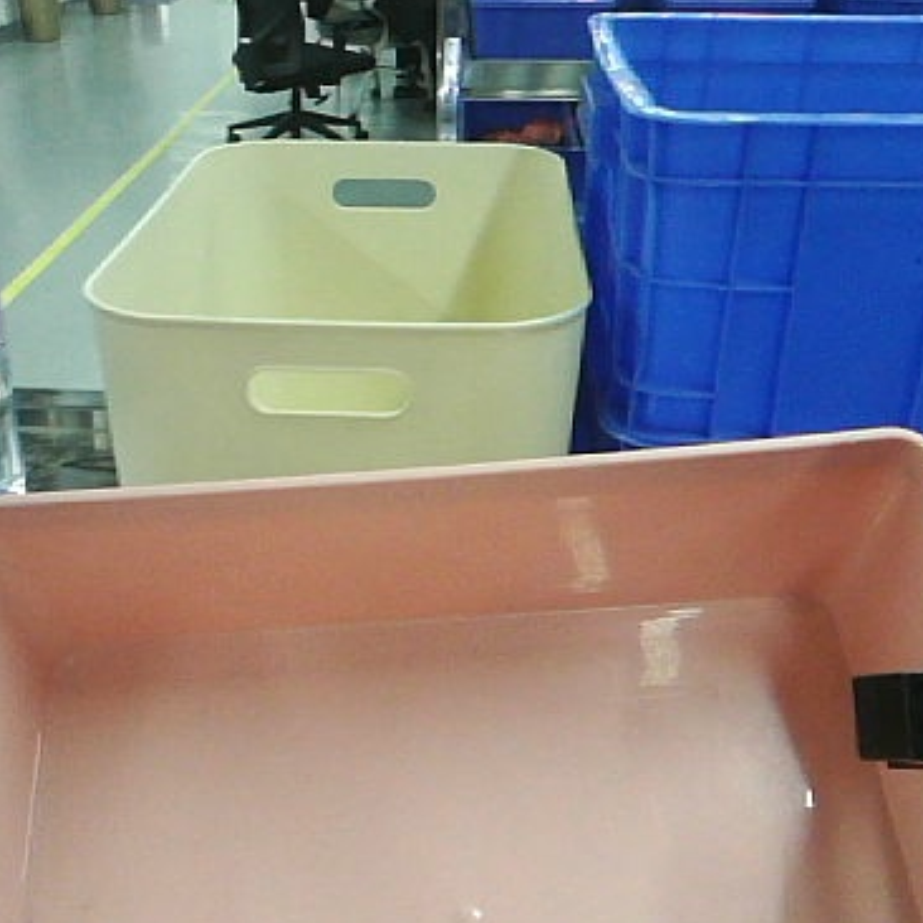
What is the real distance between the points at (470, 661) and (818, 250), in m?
0.272
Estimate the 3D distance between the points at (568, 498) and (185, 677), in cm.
16.4
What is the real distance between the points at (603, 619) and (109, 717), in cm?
19.0
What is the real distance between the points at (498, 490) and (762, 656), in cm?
13.5
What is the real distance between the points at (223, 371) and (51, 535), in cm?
20.9
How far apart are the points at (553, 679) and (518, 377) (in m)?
0.181
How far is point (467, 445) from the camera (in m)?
0.615
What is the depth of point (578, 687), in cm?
46.0
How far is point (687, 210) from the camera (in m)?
0.583
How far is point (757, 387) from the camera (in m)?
0.617
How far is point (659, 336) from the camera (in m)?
0.613
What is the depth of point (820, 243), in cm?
58.5
